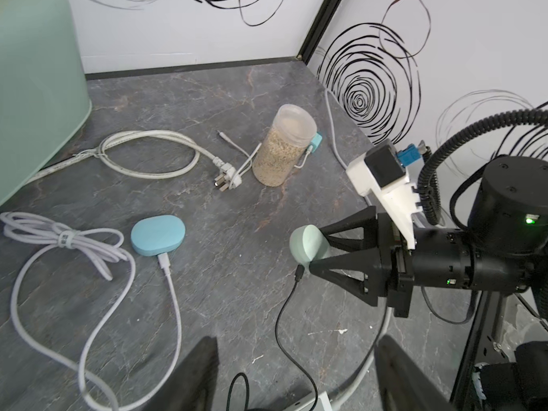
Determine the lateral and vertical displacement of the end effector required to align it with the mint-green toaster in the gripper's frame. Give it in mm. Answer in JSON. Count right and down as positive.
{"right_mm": -251, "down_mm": -58}
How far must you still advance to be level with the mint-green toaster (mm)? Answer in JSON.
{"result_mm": 179}
